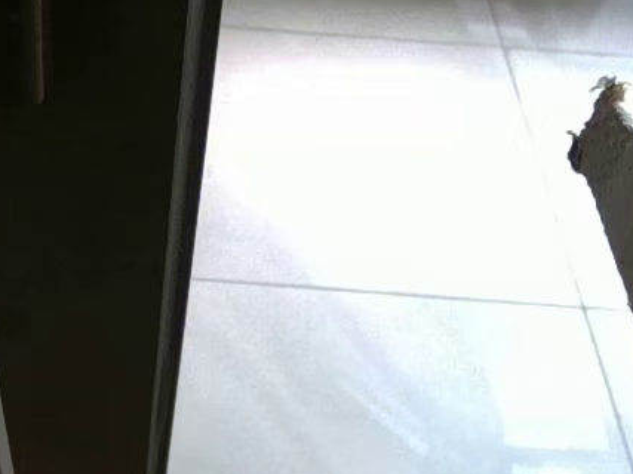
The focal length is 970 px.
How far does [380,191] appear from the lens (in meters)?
1.567

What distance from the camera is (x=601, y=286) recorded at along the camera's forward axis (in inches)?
58.92

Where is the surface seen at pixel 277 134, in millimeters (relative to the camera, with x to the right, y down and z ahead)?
(-70, -173, 1617)

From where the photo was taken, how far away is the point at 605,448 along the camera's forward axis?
4.410 ft

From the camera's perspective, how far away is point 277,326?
1.402 meters

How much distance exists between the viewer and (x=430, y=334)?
142.0 cm

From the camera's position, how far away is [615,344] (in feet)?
4.718

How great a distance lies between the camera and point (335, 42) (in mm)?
1761

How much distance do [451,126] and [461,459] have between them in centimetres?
59.5

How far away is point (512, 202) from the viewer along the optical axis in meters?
1.580

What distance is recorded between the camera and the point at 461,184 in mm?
1596

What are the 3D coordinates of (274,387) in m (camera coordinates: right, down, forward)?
(-0.063, 0.205, 1.343)

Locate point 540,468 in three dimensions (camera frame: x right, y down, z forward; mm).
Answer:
(273, 293, 1315)

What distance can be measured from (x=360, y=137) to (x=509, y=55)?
13.37 inches

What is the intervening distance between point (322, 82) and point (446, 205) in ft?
1.058
